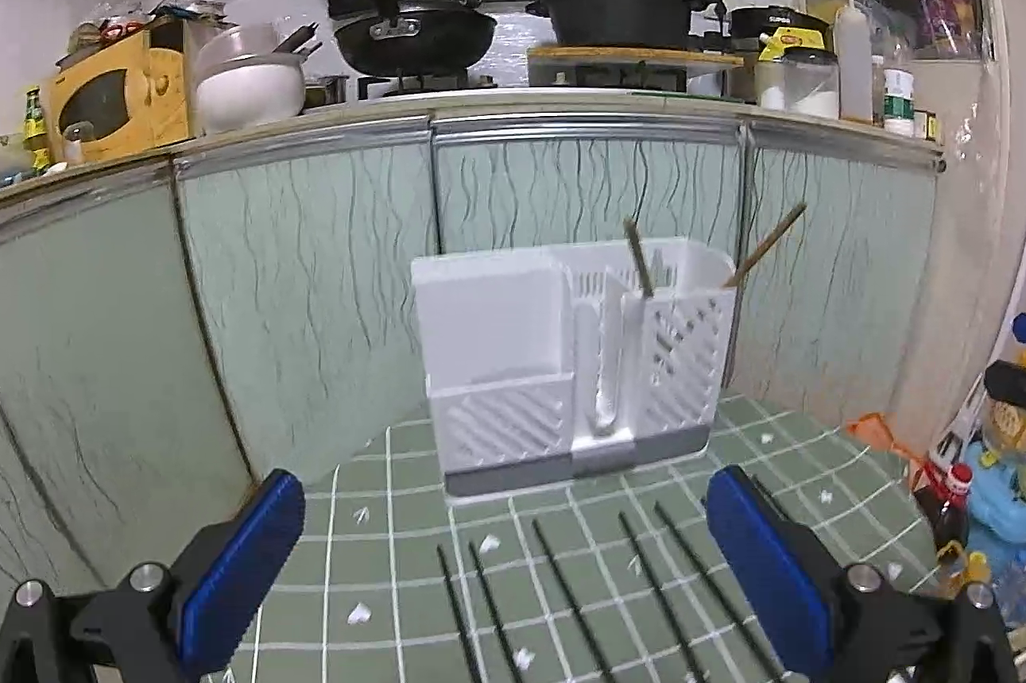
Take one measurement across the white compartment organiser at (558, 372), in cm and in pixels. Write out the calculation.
Actual size ~ 18.6 cm
Edge pixels: (570, 245), (593, 471)
Size in the image = sqrt((593 - 570)**2 + (471 - 245)**2) = 227 px
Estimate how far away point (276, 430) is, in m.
0.855
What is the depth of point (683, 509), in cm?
35.8
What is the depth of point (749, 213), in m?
0.636
